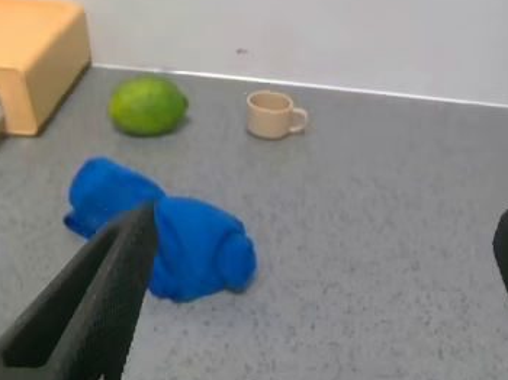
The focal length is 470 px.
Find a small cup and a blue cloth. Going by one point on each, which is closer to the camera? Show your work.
Small cup: pixel (272, 109), depth ≈ 57.4 cm
Blue cloth: pixel (203, 254), depth ≈ 35.0 cm
Depths: 35.0 < 57.4
Closer: blue cloth
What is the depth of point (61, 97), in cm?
58.3
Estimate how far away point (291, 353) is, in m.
0.342
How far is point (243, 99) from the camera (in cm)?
63.8
